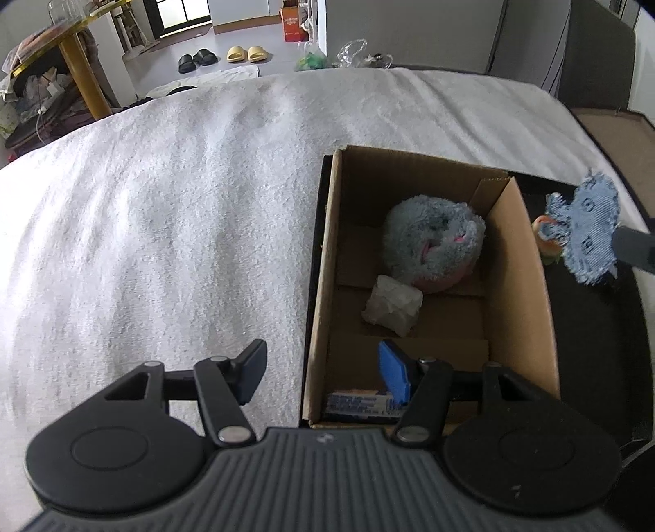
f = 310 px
**How far into the scene is the white towel at (164, 205), counting from the camera? Report lengths in millimeters.**
About 315 mm

**I need to know: is the cardboard box at (528, 295) nearer the camera than point (255, 84) is? Answer yes or no.**
Yes

**I'd like the distance from the camera to point (114, 317). Report lengths in millimeters.**
About 246 mm

**quick q: the crumpled white wad at (393, 305) farther from cam than the blue-and-white printed packet at (360, 403)? Answer yes or no.**
Yes

**Estimate how far from the lens point (94, 176) is. Report lengths in millimeters.**
About 360 mm

**Please verify whether the lens is less than 500 mm from point (417, 50). Answer yes or no.**
No

**What's the range from the camera to point (99, 249)? Report lengths in millimeters.**
About 291 mm

**how far is it the white towel at (164, 205) to the crumpled white wad at (393, 305)
Report lengths in millimeters.**
About 279 mm

